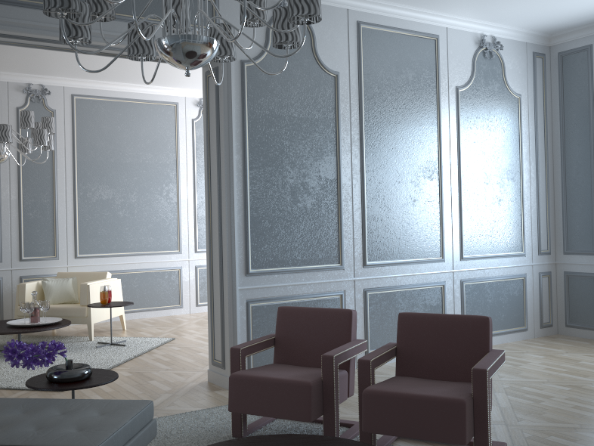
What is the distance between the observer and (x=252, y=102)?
4.50 metres

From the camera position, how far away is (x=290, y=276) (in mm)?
4653

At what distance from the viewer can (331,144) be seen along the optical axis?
4.86 metres

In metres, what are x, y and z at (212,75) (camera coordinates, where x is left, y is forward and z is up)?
(0.34, 2.69, 0.60)

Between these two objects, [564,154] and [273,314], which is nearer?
[273,314]

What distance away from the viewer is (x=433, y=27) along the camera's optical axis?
5450mm

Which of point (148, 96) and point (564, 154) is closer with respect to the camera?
point (564, 154)

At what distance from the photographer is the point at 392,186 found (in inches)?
204

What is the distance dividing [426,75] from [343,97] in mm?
880

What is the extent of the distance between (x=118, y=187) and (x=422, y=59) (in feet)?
13.0

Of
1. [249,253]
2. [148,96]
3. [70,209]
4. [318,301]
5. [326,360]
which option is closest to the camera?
[326,360]

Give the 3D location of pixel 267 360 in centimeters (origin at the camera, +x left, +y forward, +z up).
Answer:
(20, 455, -93)

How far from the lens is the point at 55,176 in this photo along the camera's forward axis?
729cm

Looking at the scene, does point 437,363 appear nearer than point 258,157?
Yes

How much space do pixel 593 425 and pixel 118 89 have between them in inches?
240

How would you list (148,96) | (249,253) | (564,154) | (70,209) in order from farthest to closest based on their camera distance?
(148,96)
(70,209)
(564,154)
(249,253)

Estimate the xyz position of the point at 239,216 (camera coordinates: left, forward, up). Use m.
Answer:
(0.38, 4.44, 0.04)

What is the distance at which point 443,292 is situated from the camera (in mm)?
5463

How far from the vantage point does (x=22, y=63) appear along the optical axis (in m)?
6.59

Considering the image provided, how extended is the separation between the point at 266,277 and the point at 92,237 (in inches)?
144

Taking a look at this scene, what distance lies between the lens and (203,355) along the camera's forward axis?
5.56m

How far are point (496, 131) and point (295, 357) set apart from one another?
3212 mm

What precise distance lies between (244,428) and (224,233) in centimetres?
144
